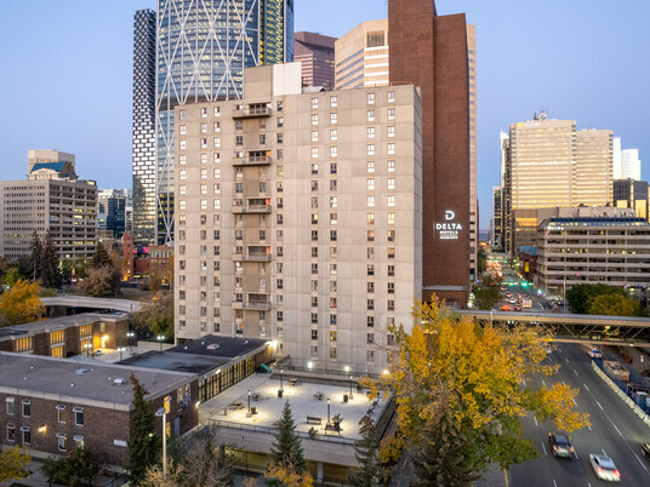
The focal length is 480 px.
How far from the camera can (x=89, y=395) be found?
130ft

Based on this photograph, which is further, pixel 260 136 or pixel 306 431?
pixel 260 136

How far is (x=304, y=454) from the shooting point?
4156 centimetres

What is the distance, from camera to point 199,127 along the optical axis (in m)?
76.9

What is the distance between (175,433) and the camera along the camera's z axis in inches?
1634

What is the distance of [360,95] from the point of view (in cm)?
7027

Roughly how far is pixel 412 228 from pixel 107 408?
148ft

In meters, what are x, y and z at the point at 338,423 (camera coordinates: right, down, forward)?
(1.24, 16.36, 43.96)

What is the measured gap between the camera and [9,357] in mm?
50926

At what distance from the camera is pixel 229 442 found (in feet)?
144

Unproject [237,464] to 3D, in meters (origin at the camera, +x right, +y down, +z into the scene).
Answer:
(-8.01, 20.10, 43.55)

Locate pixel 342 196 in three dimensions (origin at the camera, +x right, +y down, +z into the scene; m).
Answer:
(2.54, -6.88, 70.69)

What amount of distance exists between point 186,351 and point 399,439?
101 ft

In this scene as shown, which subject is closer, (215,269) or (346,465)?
(346,465)

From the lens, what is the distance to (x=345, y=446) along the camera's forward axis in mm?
40883

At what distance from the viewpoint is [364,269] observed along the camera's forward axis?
6971cm

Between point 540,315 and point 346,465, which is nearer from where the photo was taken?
point 346,465

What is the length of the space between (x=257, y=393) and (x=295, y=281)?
69.4ft

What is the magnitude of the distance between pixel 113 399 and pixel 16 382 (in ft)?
37.7

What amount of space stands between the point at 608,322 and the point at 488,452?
51668mm

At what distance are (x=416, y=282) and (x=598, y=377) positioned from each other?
29.4 m

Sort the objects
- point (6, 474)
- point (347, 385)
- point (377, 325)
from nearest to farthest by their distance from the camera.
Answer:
1. point (6, 474)
2. point (347, 385)
3. point (377, 325)

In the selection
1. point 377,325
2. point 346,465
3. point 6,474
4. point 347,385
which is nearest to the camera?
point 6,474
